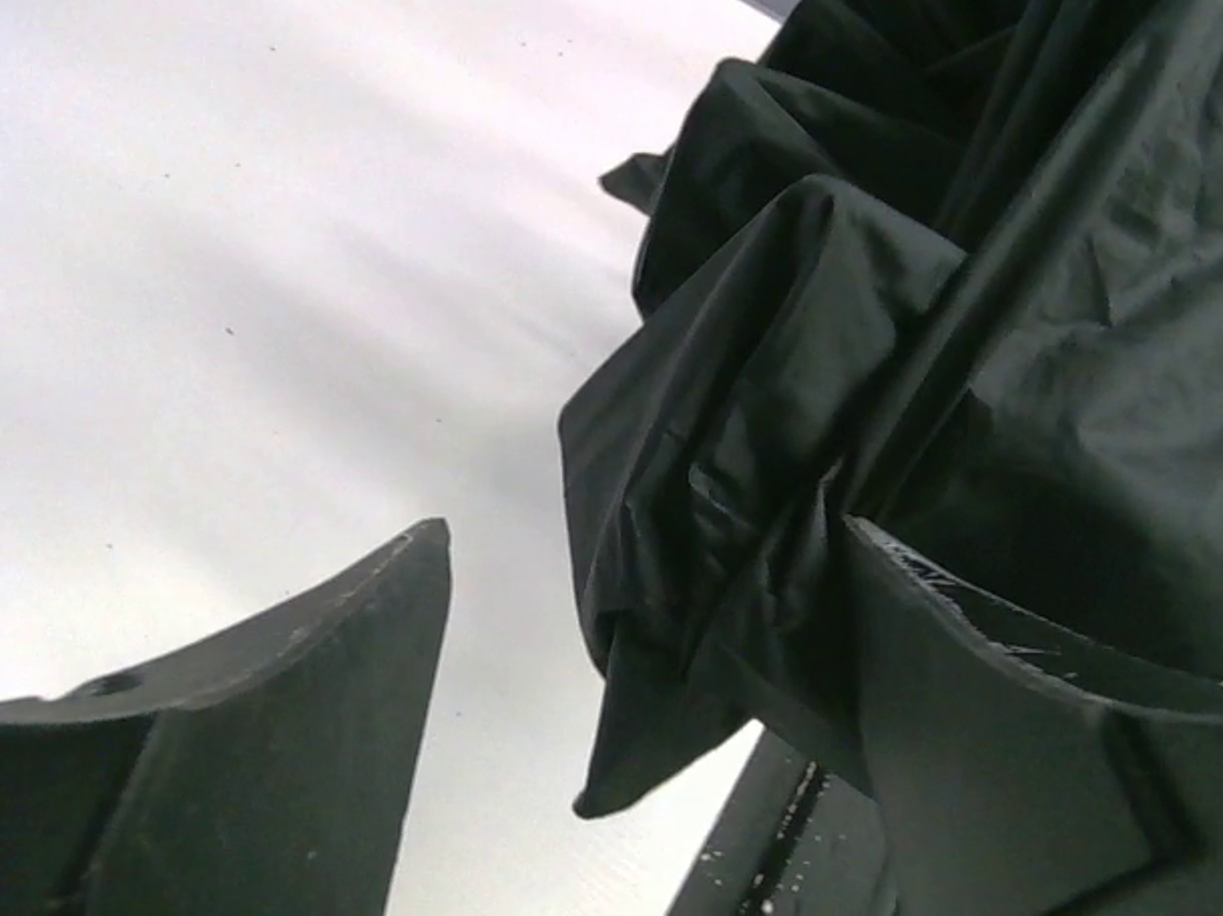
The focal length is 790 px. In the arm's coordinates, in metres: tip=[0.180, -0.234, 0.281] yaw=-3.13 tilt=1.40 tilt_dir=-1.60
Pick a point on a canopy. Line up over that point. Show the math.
Canopy: at (802, 354)
Going straight down, the gripper lands at: (634, 525)
Offset right in the picture ≈ 0.020 m
Offset up in the picture ≈ 0.015 m
Picture right, in the arm's axes = (cos(yaw), sin(yaw)) = (cos(-3.13), sin(-3.13)) = (-1.000, -0.012)
Picture up, in the arm's axes = (-sin(yaw), cos(yaw)) = (0.012, -1.000)
Move = offset right × picture right + offset up × picture up = 0.020 × (-1.000, -0.012) + 0.015 × (0.012, -1.000) = (-0.020, -0.015) m
New position = tip + move = (0.180, -0.234) + (-0.020, -0.015) = (0.160, -0.249) m
Distance to move = √((-0.020)² + (-0.015)²) = 0.025 m
Lined up before the move (within 0.02 m)? 0.025 ≥ 0.02, so no
